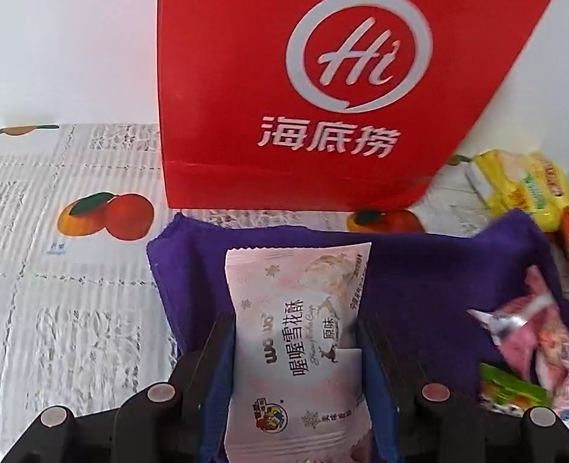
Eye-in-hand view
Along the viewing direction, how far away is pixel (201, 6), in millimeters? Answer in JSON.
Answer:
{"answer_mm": 153}
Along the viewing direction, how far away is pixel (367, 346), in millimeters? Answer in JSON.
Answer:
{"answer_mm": 101}
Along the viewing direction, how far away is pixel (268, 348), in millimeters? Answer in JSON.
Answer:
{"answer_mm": 107}
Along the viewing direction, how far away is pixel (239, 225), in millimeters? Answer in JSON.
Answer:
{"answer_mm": 290}
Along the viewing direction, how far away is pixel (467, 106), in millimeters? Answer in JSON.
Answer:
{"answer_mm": 223}
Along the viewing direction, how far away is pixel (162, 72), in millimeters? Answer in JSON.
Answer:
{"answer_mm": 185}
